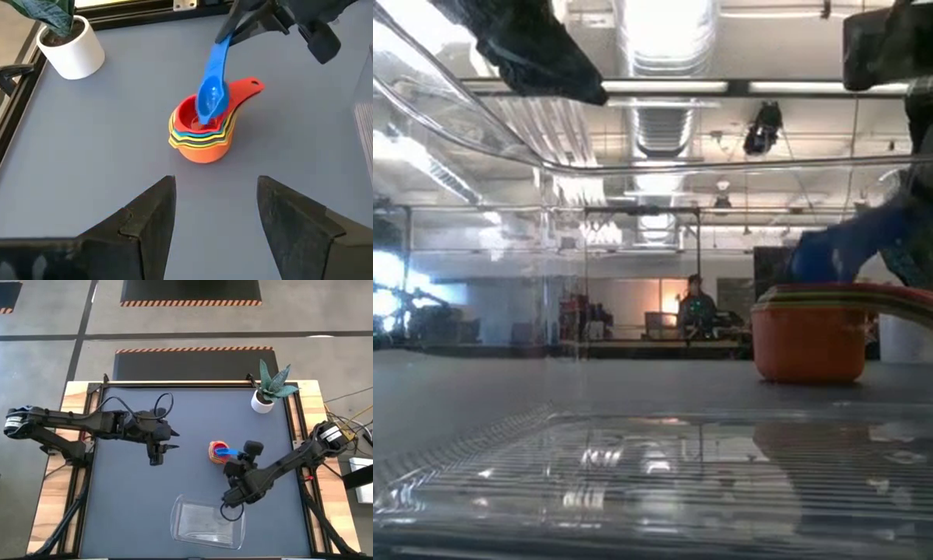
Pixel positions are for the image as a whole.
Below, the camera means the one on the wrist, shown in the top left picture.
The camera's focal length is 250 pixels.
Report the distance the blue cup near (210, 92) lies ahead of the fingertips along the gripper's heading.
0.207 meters in the pointing direction.

